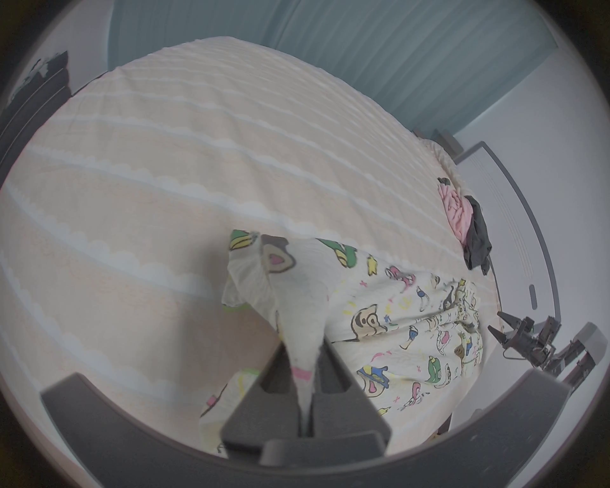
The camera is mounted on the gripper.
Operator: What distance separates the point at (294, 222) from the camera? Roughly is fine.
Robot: From where the picture was taken, the point at (294, 222) is about 0.16m away.
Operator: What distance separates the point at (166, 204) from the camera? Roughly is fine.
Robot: From where the picture was taken, the point at (166, 204) is about 0.11m away.
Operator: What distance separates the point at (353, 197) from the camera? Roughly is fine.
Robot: From where the picture was taken, the point at (353, 197) is about 0.22m away.
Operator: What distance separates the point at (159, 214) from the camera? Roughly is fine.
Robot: From where the picture was taken, the point at (159, 214) is about 0.11m away.
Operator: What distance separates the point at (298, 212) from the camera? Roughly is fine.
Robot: From where the picture was taken, the point at (298, 212) is about 0.17m away.
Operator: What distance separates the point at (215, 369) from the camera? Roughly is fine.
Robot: From where the picture was taken, the point at (215, 369) is about 0.09m away.
